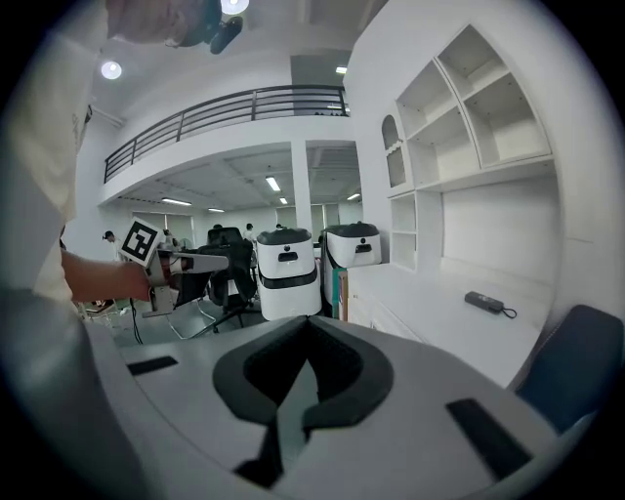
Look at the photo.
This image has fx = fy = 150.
How much farther than pixel (227, 283) is pixel (235, 179) from the camera?
A. 20.46 m B. 9.64 m C. 2.14 m D. 4.54 m
Answer: C. 2.14 m
Let me know the depth of pixel (236, 179).
A. 3.52 m B. 2.17 m C. 1.33 m
Answer: A. 3.52 m
So how far is pixel (235, 179) from pixel (236, 179)?
A. 0.04 m B. 0.03 m
Answer: B. 0.03 m
Estimate the camera's range to pixel (363, 185).
A. 3.45 m B. 5.95 m C. 2.00 m D. 1.16 m
Answer: C. 2.00 m
depth of pixel (202, 156) relative to pixel (429, 167), how much more
A. 8.51 m B. 4.37 m C. 1.15 m D. 2.25 m
Answer: C. 1.15 m
In this photo, does pixel (267, 144) lie less than 0.9 m from the point the shot was taken from?
A. Yes B. No
Answer: B. No
